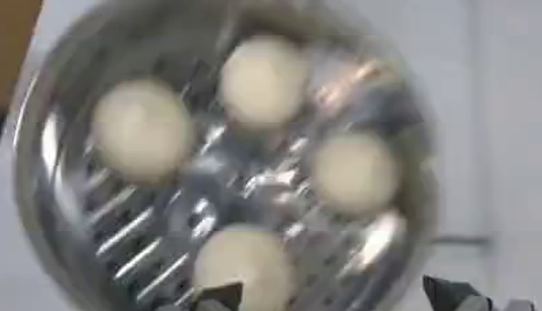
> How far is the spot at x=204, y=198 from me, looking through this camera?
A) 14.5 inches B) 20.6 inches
A) 14.5 inches
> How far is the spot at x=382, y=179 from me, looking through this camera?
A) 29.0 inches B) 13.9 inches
B) 13.9 inches
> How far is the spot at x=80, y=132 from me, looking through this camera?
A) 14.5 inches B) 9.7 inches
A) 14.5 inches
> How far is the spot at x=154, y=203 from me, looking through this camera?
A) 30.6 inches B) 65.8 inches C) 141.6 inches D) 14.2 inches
D) 14.2 inches
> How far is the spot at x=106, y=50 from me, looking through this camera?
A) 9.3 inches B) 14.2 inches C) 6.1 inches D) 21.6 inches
B) 14.2 inches
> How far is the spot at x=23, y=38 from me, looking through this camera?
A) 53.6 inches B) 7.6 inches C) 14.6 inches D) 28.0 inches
A) 53.6 inches
